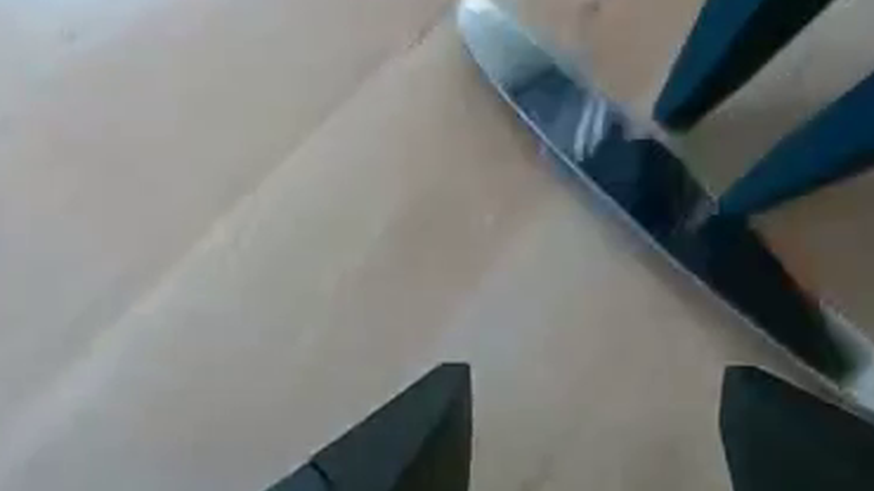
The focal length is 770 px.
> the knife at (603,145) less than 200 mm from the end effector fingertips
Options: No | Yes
Yes
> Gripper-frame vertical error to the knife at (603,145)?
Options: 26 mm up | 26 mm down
26 mm up
